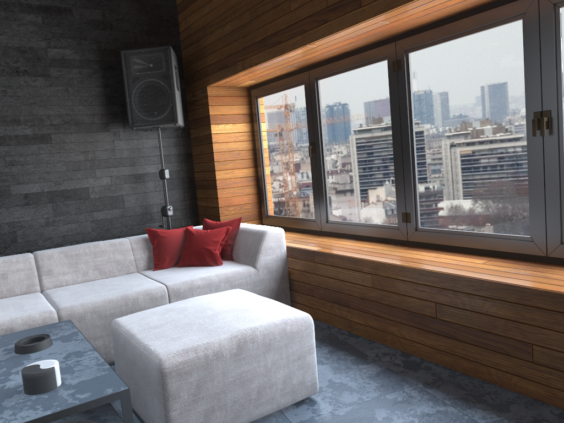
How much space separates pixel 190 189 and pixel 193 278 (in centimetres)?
186

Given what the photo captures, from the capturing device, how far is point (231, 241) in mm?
3974

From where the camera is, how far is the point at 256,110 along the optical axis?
481cm

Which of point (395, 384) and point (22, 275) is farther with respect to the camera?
point (22, 275)

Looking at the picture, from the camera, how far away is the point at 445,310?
8.59 feet

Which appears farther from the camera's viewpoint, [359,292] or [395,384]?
[359,292]

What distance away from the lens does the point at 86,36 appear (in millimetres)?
4485

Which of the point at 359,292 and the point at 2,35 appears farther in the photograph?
the point at 2,35

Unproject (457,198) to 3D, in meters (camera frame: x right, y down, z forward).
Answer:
(1.09, -0.07, 3.02)

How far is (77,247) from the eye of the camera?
3678 millimetres

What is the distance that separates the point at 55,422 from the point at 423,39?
112 inches

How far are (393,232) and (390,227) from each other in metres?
0.05

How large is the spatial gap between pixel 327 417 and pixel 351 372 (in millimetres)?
485

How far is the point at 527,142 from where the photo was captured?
8.55ft

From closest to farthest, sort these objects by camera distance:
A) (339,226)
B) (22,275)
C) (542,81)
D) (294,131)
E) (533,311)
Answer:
1. (533,311)
2. (542,81)
3. (22,275)
4. (339,226)
5. (294,131)

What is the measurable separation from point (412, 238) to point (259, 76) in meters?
2.01

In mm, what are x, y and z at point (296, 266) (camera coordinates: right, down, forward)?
(108, 430, 3759)

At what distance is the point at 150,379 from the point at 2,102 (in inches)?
125

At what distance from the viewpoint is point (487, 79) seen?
2758 mm

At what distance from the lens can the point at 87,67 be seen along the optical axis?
4.50 metres

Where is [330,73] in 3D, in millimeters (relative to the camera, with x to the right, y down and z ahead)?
(383, -1076, 3838)

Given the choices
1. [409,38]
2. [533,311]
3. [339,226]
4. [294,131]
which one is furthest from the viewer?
[294,131]

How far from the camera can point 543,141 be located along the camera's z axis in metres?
2.53
